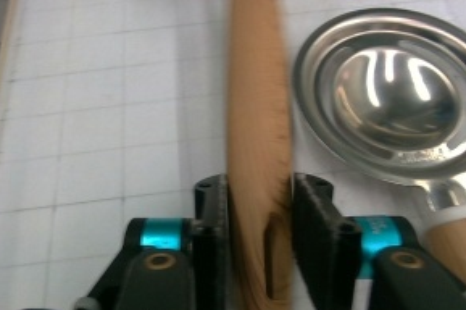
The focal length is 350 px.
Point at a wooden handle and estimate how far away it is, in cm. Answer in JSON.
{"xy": [258, 136], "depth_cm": 9.2}
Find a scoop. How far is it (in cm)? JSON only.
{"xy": [405, 99], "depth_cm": 12.0}
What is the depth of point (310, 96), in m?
0.119
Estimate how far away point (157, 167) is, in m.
0.124
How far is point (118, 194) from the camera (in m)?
0.120
